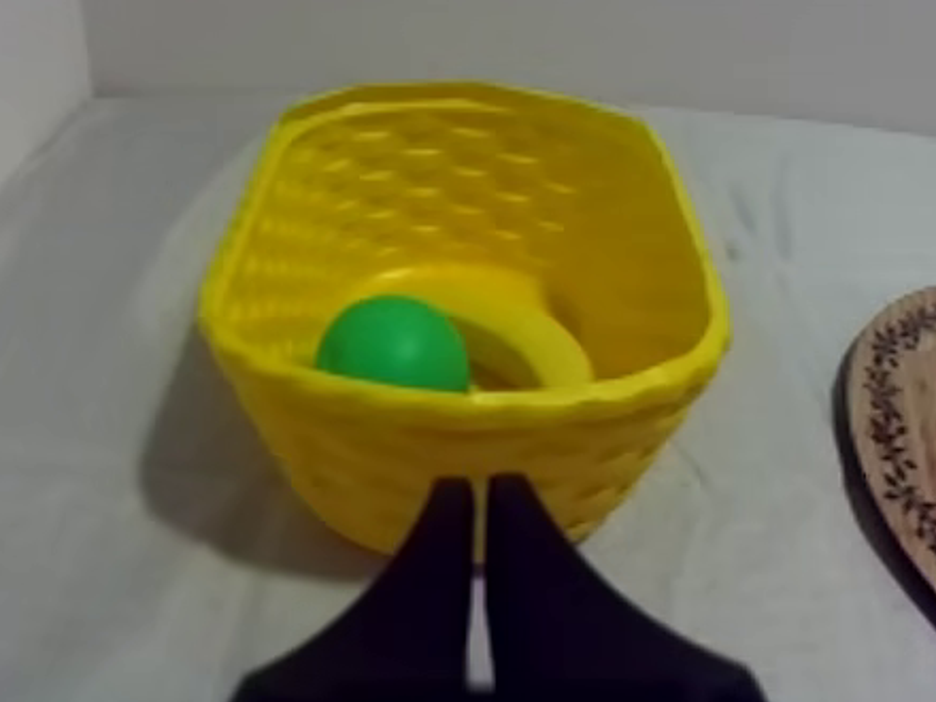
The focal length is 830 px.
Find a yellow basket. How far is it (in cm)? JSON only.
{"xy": [420, 173], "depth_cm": 43.5}
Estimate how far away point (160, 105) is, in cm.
65.7
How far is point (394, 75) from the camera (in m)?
0.658
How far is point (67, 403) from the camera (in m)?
0.385
